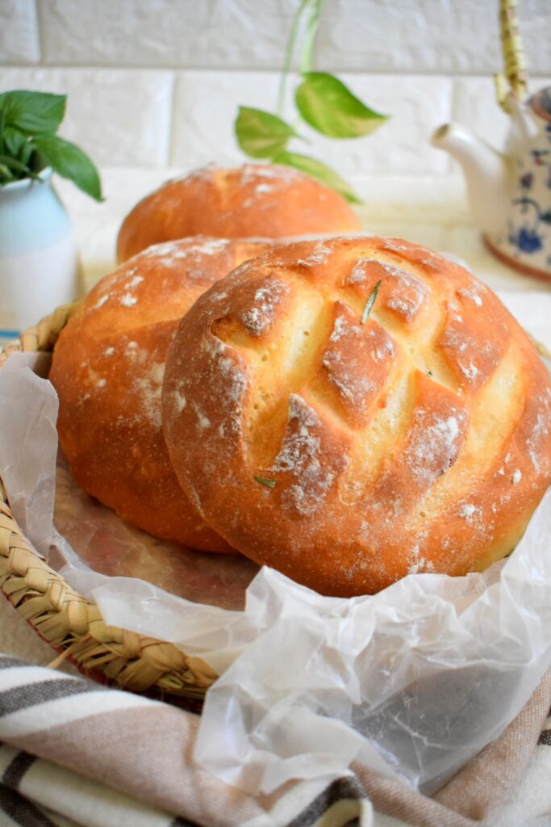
**Question:** Are the camera and the round loaf of bread at pixel (131, 384) separated by more than 36 inches?
**Answer:** No

**Question:** Tell me the distance from the camera to the teapot spout. Use inches. Digits only.
**Answer:** 34.9

**Question:** How far is pixel (133, 12) beyond pixel (322, 674) as seen from the camera, in inches? Digits only.
**Answer:** 19.5

**Question:** How far is pixel (417, 537) from me, looking through this camera, in inches? Digits only.
**Answer:** 24.0

**Question:** How far back from the lens is pixel (544, 447), in inches? Digits only.
**Answer:** 25.1

